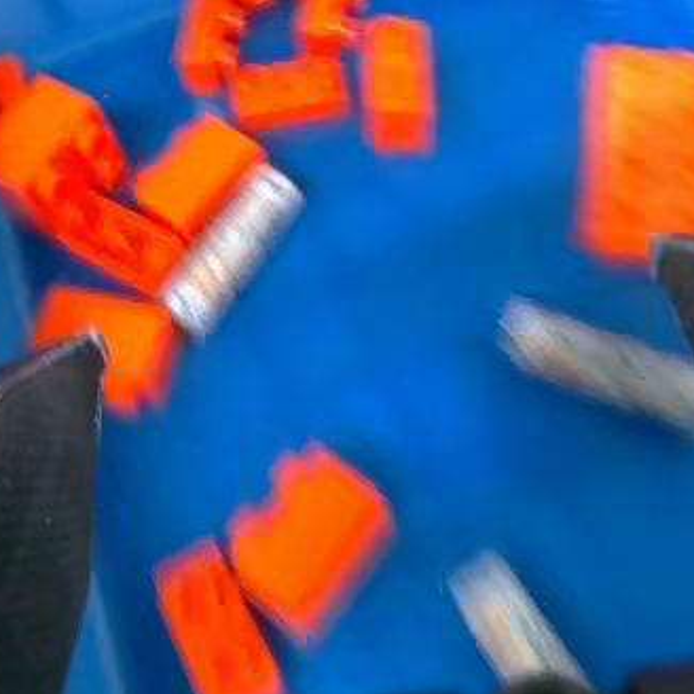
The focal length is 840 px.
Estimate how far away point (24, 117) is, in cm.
21.3
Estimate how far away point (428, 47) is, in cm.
23.7
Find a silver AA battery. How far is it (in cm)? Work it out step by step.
Pixel: (618, 371)
Endpoints: (599, 398), (623, 337)
Size in the image = √((623 − 599)² + (398 − 337)²) = 66 px
Physical size ≈ 1.5 cm
Distance from the camera = focal length × physical size ÷ size in the image = 840 × 1.5 ÷ 66 = 19.1 cm
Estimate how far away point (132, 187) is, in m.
0.23
